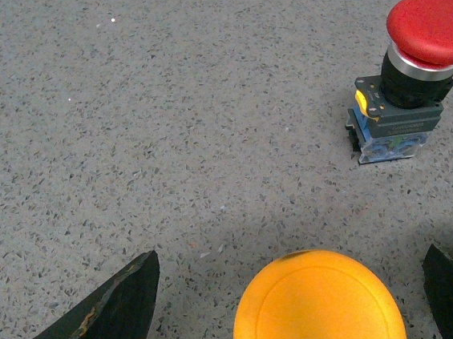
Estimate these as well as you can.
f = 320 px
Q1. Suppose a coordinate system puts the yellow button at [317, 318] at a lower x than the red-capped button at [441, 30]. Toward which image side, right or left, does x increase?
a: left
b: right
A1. b

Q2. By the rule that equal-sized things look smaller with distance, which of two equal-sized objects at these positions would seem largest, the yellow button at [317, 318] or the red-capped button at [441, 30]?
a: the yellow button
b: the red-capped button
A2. a

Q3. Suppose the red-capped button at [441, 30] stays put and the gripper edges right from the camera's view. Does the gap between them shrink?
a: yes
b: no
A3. a

